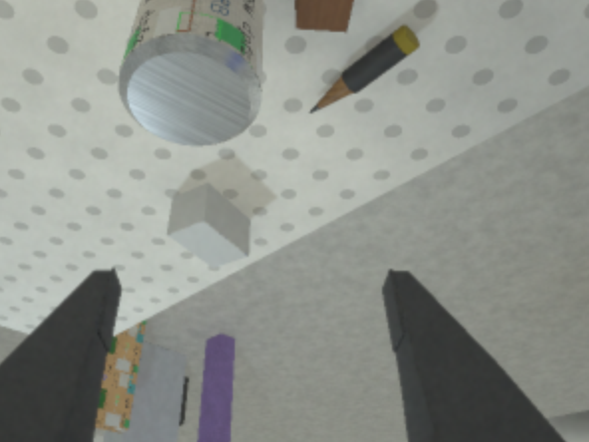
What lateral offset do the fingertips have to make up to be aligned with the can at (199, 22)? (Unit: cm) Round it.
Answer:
2 centimeters left, more or less.
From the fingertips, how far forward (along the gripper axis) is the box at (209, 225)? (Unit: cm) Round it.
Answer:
Roughly 19 centimeters ahead of the tips.
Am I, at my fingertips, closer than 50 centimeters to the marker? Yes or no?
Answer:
yes
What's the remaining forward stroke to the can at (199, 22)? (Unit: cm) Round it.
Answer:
10 centimeters from the fingertips.
